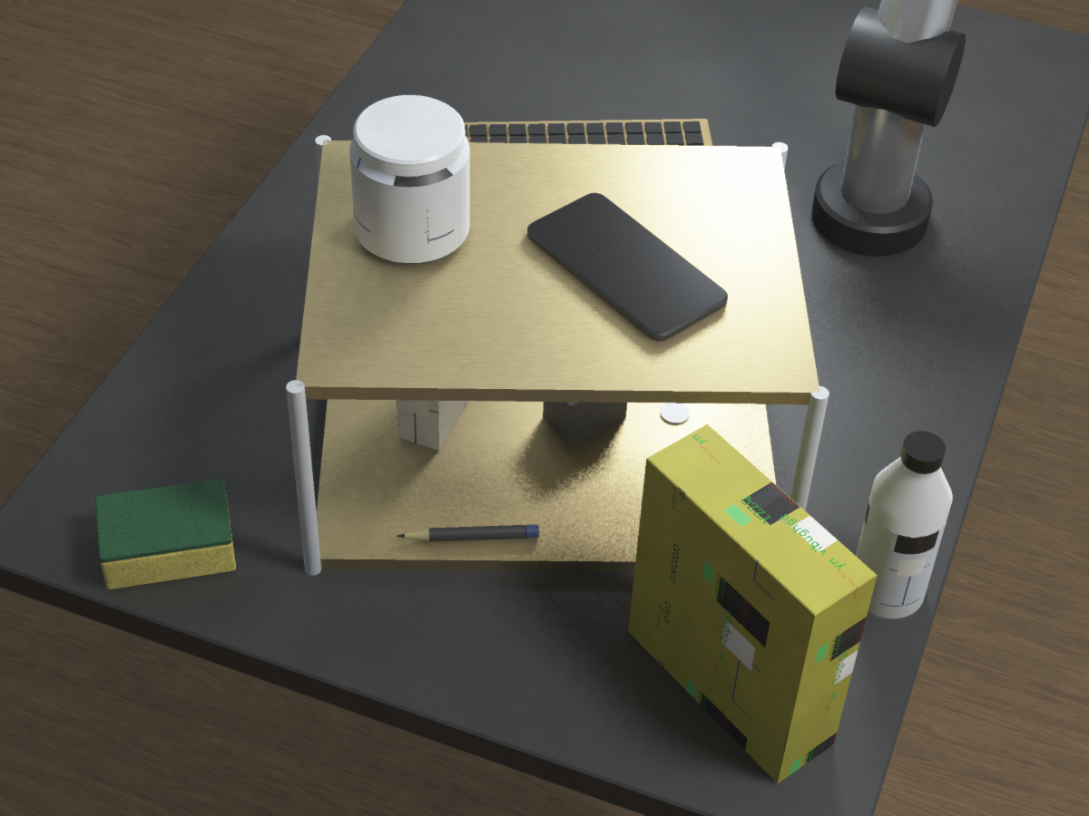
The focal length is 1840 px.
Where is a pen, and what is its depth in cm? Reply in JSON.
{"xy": [475, 533], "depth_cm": 142.4}
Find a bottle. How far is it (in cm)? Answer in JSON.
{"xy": [906, 525], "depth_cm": 132.7}
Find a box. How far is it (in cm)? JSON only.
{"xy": [747, 600], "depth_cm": 122.1}
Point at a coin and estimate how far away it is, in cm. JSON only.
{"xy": [674, 412], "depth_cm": 153.0}
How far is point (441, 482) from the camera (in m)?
1.472
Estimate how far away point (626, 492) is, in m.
1.470
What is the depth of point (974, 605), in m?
2.382
